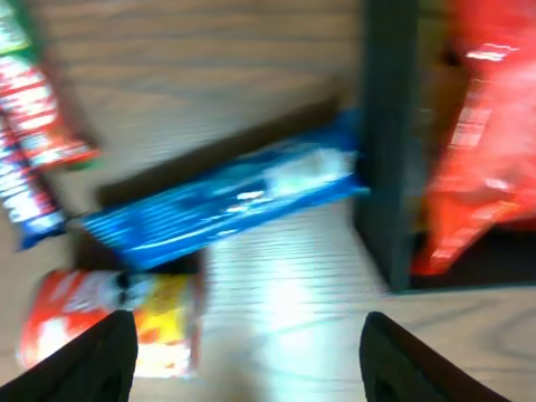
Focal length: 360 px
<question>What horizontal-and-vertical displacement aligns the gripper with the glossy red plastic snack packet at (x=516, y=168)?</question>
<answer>Go 0.129 m to the right and 0.012 m up.</answer>
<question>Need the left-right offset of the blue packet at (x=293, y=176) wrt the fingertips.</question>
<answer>Roughly 0.028 m to the right for the blue packet at (x=293, y=176).</answer>
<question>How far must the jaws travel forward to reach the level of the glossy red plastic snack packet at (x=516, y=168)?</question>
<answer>Around 0.089 m to go.</answer>
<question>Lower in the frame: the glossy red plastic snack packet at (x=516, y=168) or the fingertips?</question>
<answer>In the frame, the fingertips appear lower than the glossy red plastic snack packet at (x=516, y=168).</answer>
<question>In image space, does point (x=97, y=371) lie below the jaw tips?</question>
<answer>Yes.</answer>
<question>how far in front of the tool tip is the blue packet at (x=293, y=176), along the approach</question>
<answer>That'd be 0.120 m.</answer>
